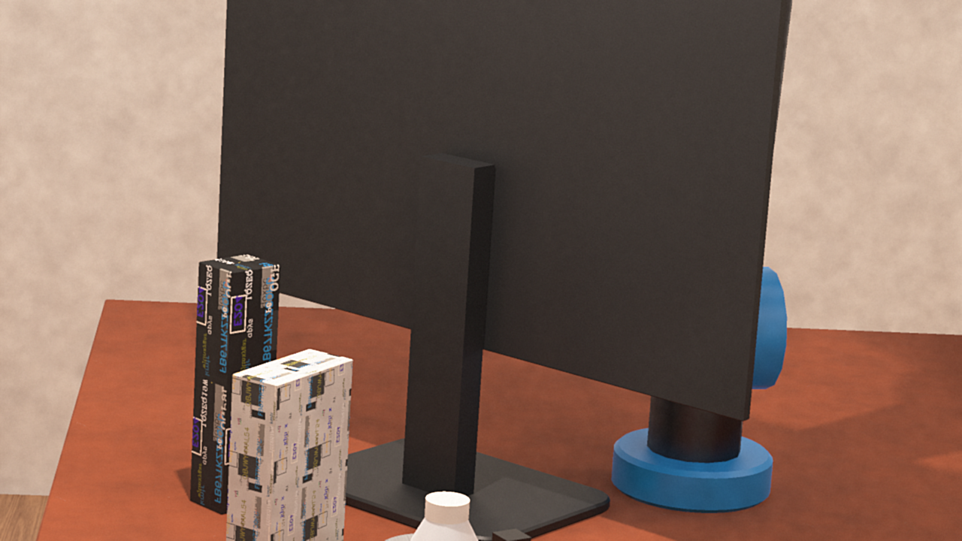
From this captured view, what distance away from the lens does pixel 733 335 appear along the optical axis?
1835 millimetres

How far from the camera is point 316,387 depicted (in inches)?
68.69

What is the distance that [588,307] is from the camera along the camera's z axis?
75.49 inches

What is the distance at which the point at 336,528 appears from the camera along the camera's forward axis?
70.80 inches

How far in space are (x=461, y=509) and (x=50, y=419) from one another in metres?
2.574

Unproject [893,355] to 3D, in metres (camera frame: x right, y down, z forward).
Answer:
(0.423, 0.087, 2.568)

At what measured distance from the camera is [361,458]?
6.853 feet

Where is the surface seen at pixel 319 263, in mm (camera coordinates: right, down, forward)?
(-134, -6, 2093)

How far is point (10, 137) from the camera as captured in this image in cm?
406.2

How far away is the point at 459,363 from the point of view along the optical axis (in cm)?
197.4

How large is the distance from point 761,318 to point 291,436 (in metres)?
0.470

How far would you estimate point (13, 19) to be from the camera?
4017 mm

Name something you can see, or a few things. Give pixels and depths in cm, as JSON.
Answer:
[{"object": "box", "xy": [224, 352], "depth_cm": 193.2}]

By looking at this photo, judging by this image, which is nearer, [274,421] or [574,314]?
[274,421]

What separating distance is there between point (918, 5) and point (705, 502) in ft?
7.388

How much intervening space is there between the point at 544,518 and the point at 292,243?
1.091ft

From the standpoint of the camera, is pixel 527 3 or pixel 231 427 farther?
pixel 527 3

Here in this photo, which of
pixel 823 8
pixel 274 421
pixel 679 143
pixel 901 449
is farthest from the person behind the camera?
pixel 823 8
